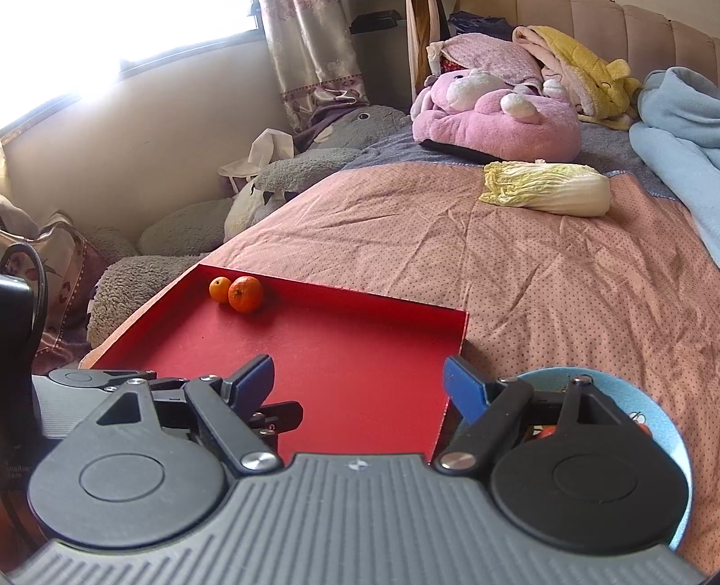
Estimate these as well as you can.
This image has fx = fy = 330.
Input: Which of the light blue bowl @ (630, 388) or the pink bed @ (541, 278) is the shorter distance from the camera?
(1) the pink bed
(2) the light blue bowl
Output: (2) the light blue bowl
Input: Judging by depth only, is the napa cabbage @ (547, 187) nearer to the viewer than the point at (314, 343)?
(1) No
(2) Yes
Output: (1) No
Input: The point at (627, 217) is how far from the camera?
(1) 78 cm
(2) 39 cm
Output: (2) 39 cm
Input: Please report the distance between the lens and the point at (203, 157).
(1) 362 cm
(2) 177 cm
(3) 253 cm
(4) 124 cm
Output: (4) 124 cm
